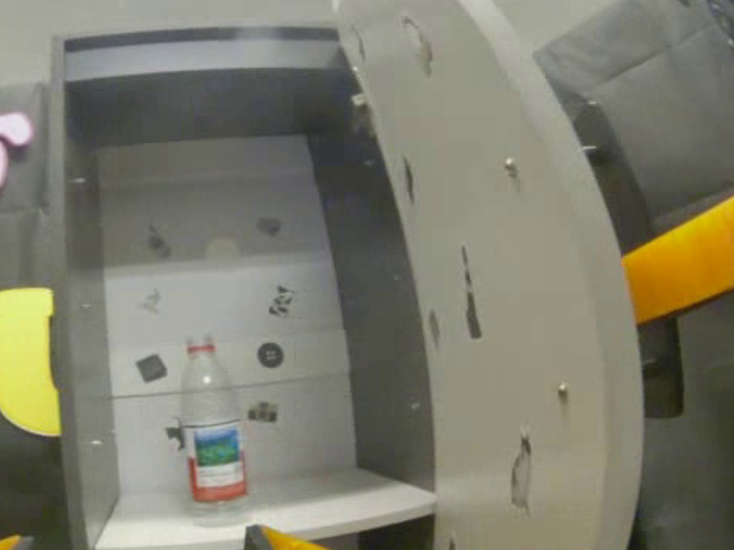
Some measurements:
Which is the closer of the two, the surface at (x=22, y=467) or the white shelf @ (x=285, y=513)?
(A) the white shelf @ (x=285, y=513)
(B) the surface at (x=22, y=467)
(A) the white shelf @ (x=285, y=513)
What's the range from the camera to the grey cabinet @ (x=80, y=343)?
(A) 11.3 in
(B) 17.3 in
(B) 17.3 in
Need the farther of the surface at (x=450, y=22) and the surface at (x=344, y=362) from the camera.
(A) the surface at (x=450, y=22)
(B) the surface at (x=344, y=362)
(B) the surface at (x=344, y=362)
